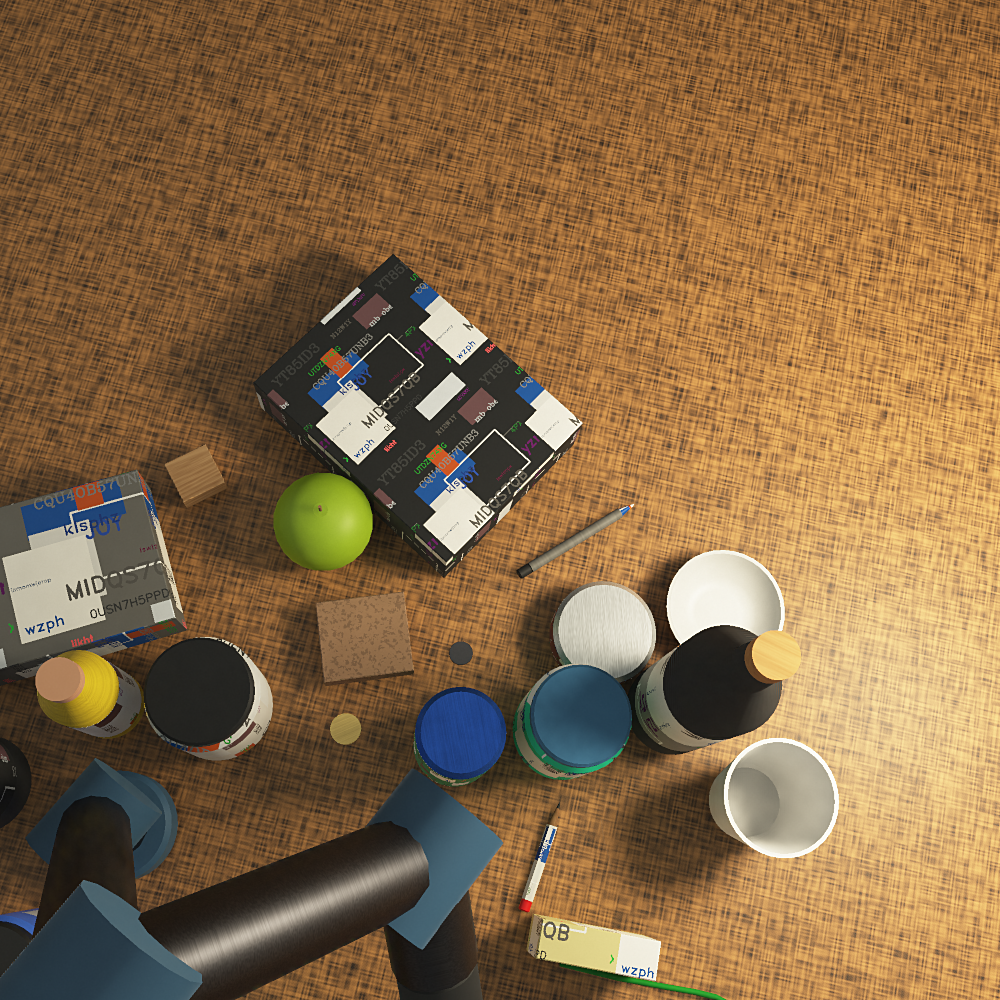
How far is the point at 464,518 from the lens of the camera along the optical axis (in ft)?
3.271

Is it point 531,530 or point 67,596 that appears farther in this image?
point 531,530

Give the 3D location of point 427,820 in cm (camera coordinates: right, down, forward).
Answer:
(-3.7, 16.4, 63.3)

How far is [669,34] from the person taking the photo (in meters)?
1.206

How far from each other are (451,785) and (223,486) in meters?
0.313

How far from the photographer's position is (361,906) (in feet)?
1.919

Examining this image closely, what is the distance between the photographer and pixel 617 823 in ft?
3.285

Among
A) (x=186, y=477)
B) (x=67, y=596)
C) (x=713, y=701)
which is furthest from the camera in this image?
(x=186, y=477)

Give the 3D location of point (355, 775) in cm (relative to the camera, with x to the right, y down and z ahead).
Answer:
(-11.6, 22.2, 99.6)

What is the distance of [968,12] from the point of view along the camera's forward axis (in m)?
1.240

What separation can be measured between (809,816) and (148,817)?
0.492 meters

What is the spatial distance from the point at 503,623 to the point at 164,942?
0.561 m

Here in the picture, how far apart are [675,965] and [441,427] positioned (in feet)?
1.532

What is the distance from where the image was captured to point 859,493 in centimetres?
109.3

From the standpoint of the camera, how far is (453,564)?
3.375ft

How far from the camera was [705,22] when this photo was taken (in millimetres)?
1213

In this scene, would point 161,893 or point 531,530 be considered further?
point 531,530
